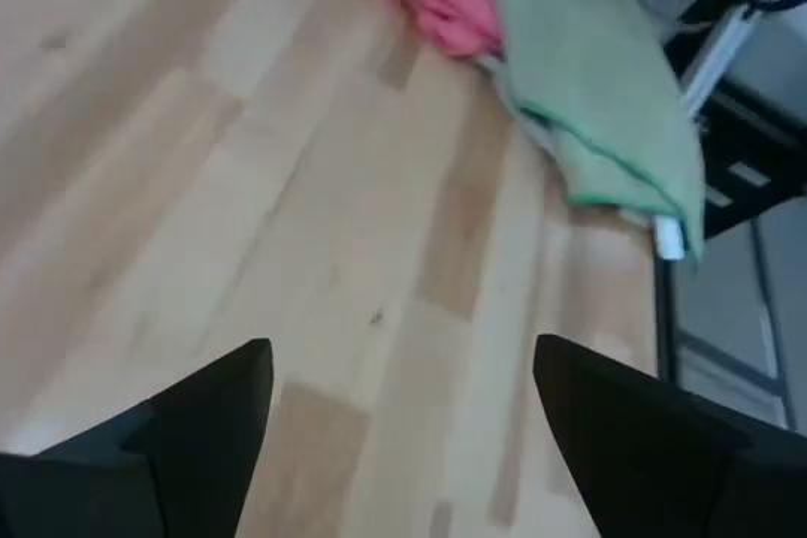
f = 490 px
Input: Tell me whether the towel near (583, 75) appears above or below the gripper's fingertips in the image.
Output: Above
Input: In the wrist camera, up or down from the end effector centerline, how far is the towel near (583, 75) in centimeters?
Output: Up: 7.4 cm
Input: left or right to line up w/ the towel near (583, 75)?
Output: Right
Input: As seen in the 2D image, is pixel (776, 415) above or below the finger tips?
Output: Below
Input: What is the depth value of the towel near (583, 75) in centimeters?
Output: Around 39.7 cm
